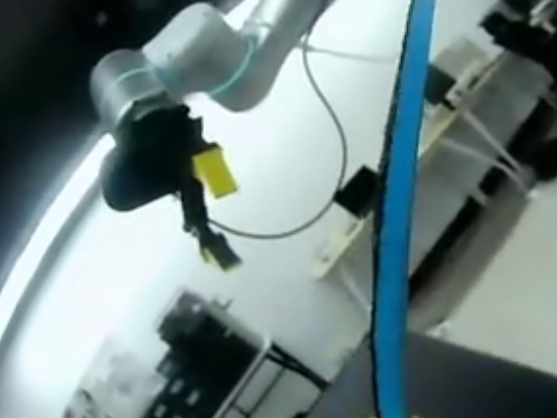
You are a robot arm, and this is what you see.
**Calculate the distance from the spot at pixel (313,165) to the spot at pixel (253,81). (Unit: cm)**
253.6 centimeters.

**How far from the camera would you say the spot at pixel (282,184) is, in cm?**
306.7 centimeters.

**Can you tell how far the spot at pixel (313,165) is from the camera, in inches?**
121.6 inches.

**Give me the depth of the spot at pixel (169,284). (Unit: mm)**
2965 millimeters.

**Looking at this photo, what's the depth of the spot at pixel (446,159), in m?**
3.131 meters.

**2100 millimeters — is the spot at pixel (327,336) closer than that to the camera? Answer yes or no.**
No.

